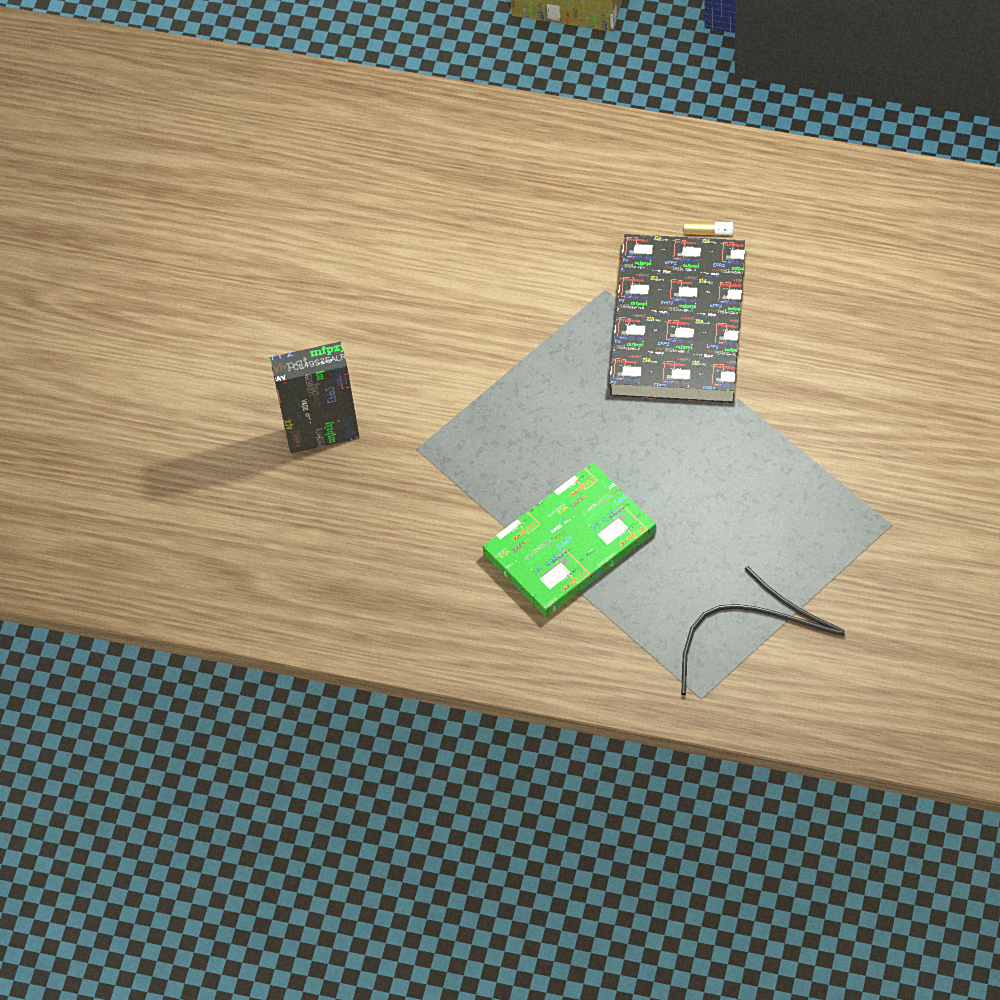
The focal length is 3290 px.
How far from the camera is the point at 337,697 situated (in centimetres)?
506.9

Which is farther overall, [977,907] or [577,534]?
[977,907]

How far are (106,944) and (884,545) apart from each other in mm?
1413

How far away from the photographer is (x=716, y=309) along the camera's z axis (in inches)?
170.93

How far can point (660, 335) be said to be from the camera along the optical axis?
432.6 centimetres

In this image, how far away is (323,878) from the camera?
491.9 centimetres

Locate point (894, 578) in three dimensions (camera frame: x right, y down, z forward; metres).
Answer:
(0.498, 0.099, 4.163)

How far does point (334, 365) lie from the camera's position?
4157 millimetres

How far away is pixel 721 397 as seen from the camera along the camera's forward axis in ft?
14.103

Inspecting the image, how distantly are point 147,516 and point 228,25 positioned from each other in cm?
169.8

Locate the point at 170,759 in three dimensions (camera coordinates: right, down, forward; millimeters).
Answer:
(-503, 396, 5031)

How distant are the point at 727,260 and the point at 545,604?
0.564m

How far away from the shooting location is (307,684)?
508.3 cm

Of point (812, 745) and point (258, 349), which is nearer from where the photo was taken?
point (812, 745)

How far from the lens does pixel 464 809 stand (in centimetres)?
496.3

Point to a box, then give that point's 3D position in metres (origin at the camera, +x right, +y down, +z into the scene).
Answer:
[569,539], at (0.088, 0.050, 4.190)

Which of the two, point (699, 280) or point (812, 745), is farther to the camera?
point (699, 280)

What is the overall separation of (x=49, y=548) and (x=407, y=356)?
53.7 centimetres
